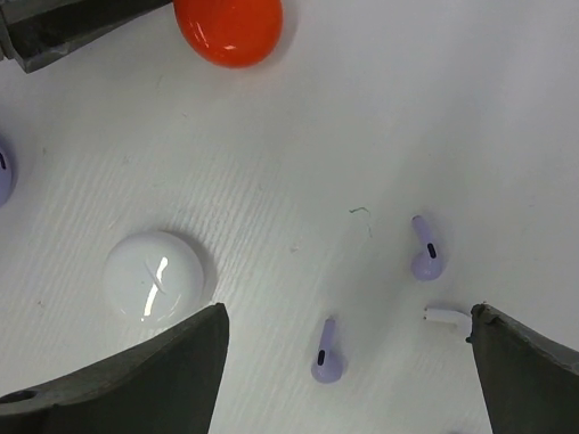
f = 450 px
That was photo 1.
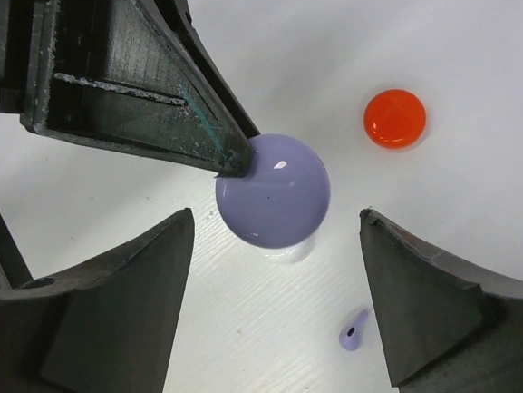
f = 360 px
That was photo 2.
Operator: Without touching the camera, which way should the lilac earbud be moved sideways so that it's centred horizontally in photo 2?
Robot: left
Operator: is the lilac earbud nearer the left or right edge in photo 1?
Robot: right
